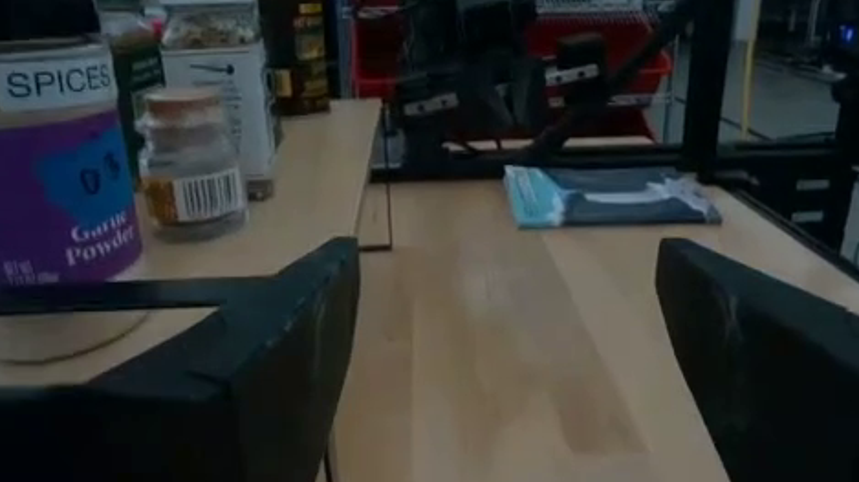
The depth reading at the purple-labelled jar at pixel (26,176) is 15.3 cm.
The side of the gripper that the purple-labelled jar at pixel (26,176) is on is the left.
